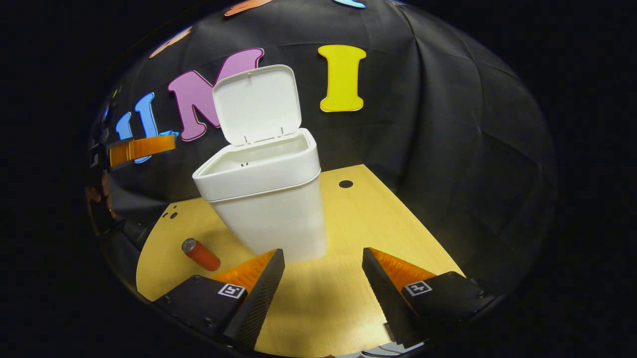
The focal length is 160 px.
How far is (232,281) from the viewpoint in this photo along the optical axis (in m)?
0.078

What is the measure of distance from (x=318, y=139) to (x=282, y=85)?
30.0 cm

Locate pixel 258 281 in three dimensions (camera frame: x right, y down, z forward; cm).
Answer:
(-4.2, 7.6, 8.4)

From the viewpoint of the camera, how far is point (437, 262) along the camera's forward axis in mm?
261

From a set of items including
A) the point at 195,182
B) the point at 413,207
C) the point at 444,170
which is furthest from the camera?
the point at 413,207

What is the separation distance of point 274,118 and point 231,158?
150 millimetres

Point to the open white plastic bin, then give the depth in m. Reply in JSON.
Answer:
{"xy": [264, 199], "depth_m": 0.219}

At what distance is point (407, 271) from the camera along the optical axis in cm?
8.6

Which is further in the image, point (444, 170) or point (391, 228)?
point (444, 170)

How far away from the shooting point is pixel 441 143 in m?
0.461

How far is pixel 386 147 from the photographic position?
64.5 centimetres

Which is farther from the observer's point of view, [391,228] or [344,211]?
[344,211]

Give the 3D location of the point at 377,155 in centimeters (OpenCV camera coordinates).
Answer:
(25.8, -14.7, 67.3)

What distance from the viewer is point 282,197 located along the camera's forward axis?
22.3 centimetres

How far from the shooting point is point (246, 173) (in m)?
0.191

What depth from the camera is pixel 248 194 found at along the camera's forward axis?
0.678ft

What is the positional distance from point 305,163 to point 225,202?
0.138 m

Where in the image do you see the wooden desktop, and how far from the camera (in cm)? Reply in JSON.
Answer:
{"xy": [359, 219], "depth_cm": 45.1}

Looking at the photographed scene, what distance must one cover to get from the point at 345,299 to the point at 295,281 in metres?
0.121
